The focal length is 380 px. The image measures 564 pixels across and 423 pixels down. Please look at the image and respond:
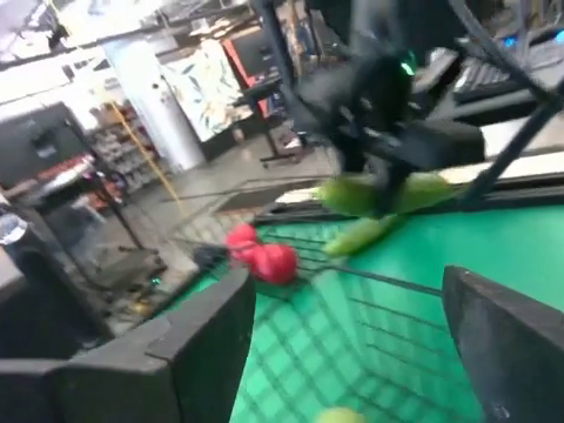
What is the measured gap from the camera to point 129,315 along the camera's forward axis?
9.564 feet

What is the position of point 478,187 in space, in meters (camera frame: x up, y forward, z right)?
(0.038, 0.567, 0.307)

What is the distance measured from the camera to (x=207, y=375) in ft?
0.239

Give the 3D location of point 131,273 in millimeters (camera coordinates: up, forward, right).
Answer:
(-564, 3593, -1369)

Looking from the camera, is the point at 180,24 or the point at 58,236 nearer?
the point at 58,236

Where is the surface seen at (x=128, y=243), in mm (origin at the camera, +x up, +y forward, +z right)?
(-342, 4160, -1607)

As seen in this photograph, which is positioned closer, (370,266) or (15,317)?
(370,266)

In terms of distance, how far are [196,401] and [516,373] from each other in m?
0.061

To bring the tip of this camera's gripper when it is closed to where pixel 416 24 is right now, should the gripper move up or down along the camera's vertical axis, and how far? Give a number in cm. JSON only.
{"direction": "up", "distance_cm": 13.3}

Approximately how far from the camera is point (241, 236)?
76.5 centimetres

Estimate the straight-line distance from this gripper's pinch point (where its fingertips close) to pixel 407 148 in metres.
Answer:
0.209

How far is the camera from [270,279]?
622 millimetres

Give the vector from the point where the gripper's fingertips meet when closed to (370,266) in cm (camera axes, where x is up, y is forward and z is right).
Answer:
(-6.5, 47.6, 11.9)

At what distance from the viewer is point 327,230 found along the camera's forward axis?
2.452 ft

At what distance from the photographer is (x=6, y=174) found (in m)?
2.925

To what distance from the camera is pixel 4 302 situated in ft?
8.109

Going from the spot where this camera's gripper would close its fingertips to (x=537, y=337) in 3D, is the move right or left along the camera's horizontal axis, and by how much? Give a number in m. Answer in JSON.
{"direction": "right", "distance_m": 0.026}

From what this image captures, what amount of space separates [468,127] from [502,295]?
0.230m

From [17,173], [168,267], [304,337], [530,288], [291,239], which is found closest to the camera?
[530,288]

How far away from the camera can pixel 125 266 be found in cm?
360.4

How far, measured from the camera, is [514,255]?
1.539 feet

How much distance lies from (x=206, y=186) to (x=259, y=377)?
5.036 meters

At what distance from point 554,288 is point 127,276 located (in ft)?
11.931

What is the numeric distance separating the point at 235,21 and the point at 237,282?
6487mm

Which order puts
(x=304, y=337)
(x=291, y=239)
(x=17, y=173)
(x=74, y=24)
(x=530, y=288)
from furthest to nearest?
(x=74, y=24)
(x=17, y=173)
(x=291, y=239)
(x=304, y=337)
(x=530, y=288)

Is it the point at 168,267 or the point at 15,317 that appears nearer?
the point at 15,317

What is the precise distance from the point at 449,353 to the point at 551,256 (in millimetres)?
192
